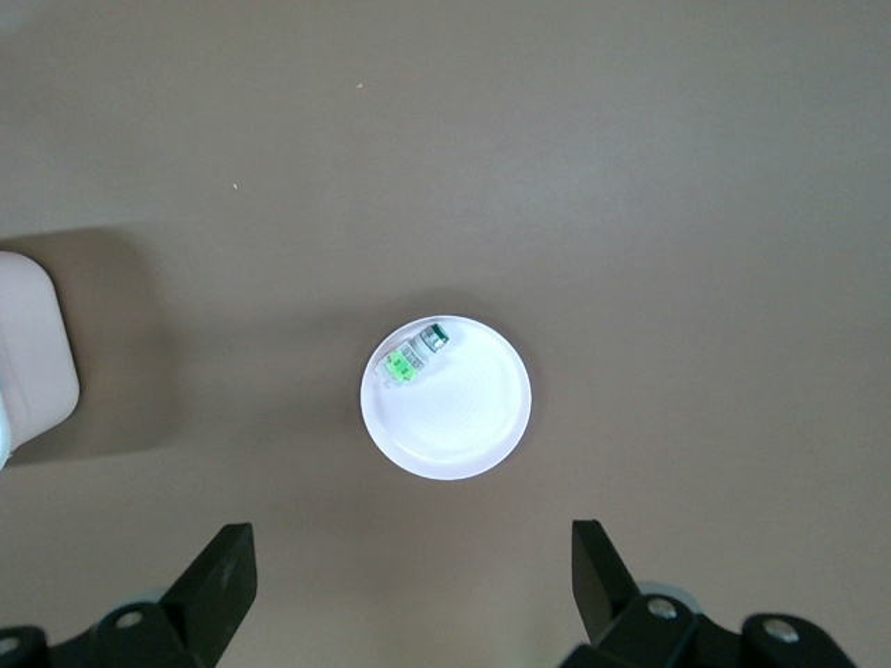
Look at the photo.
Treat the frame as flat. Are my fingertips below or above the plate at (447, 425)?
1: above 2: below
2
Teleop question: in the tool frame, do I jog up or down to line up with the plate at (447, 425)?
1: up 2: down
2
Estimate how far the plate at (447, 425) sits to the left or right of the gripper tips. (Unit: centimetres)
1.3 centimetres right
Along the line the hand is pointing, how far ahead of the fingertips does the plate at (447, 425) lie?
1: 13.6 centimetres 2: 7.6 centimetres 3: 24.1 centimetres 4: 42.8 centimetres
4
